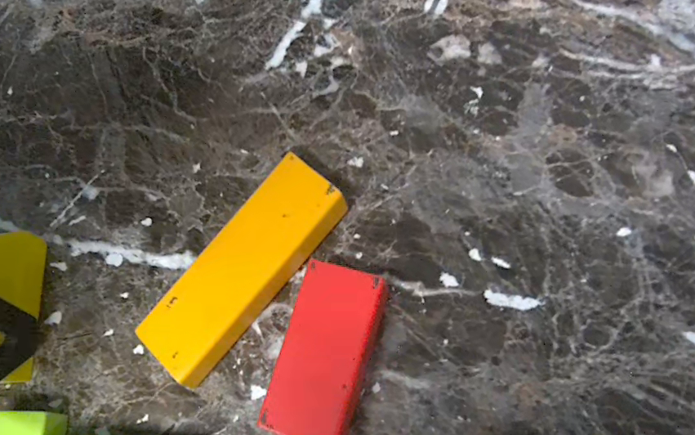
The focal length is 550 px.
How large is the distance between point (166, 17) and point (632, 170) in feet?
0.709

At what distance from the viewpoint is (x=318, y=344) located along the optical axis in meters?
0.190

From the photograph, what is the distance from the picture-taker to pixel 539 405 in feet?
0.607

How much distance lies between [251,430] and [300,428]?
0.090 feet

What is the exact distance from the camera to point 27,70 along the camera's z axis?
0.284m

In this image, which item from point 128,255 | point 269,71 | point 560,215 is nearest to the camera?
point 560,215

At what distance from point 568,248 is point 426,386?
0.068m

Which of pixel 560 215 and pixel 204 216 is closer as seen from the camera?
pixel 560 215

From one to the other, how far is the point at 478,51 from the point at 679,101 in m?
0.075

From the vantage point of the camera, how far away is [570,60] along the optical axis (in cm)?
23.3

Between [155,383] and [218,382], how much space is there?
0.027 m

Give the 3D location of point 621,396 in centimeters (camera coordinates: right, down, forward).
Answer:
(8.9, 5.6, 18.2)

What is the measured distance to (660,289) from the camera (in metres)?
0.194

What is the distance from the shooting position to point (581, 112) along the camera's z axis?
22.4 centimetres

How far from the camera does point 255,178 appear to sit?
0.777 ft

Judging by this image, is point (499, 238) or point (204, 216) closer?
point (499, 238)

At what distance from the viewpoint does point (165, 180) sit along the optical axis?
0.802 feet

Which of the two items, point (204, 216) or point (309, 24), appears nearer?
point (204, 216)

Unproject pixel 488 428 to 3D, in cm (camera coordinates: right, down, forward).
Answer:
(4.7, 6.7, 18.4)

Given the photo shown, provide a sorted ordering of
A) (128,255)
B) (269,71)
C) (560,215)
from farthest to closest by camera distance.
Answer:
(269,71), (128,255), (560,215)

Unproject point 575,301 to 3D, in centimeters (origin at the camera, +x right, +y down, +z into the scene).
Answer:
(7.8, 2.9, 19.7)

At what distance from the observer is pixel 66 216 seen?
0.246 metres

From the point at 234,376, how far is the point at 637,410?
13.9 centimetres
